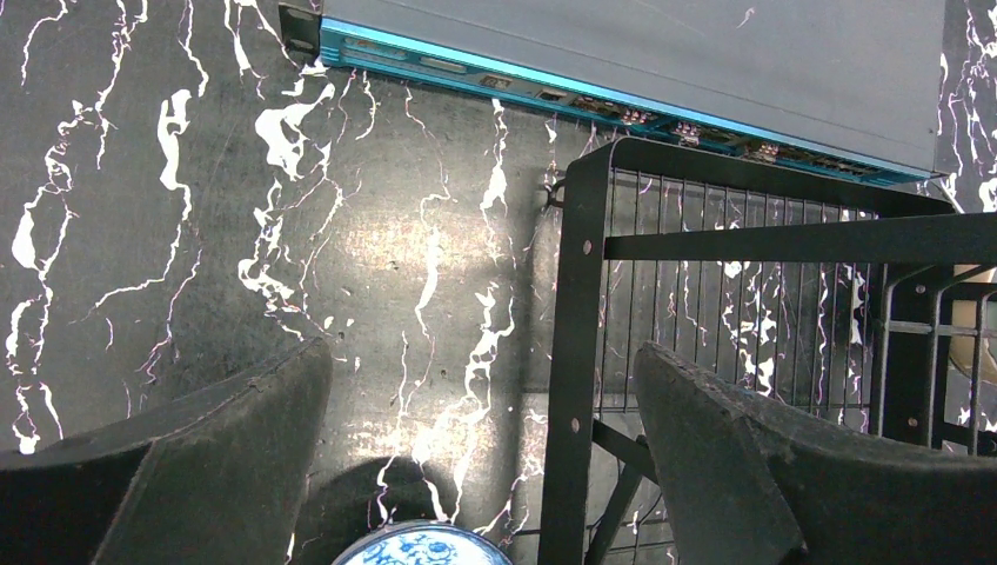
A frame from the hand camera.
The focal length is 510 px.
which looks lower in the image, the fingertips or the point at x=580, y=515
the point at x=580, y=515
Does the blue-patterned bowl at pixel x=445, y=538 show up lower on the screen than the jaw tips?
yes
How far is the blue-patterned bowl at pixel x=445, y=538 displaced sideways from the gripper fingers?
22 millimeters to the left
